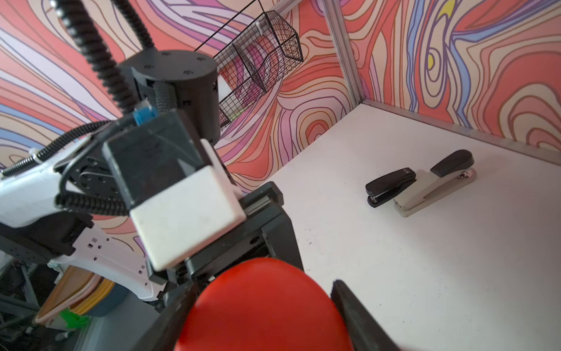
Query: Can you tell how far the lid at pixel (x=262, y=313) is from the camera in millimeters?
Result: 80mm or so.
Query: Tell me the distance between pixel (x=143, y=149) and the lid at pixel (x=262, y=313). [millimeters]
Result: The distance is about 73mm.
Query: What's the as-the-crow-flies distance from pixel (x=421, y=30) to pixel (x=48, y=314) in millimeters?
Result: Roughly 1245mm in a straight line.
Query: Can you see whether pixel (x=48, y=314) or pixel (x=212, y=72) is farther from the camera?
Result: I think pixel (x=48, y=314).
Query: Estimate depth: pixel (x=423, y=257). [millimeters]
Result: Pixel (x=423, y=257) sits about 385mm away.
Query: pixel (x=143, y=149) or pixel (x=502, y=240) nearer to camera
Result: It's pixel (x=143, y=149).
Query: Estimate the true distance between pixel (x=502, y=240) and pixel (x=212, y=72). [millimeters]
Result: Looks like 477mm.
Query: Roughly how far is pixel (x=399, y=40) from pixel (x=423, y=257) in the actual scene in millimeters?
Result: Roughly 478mm.
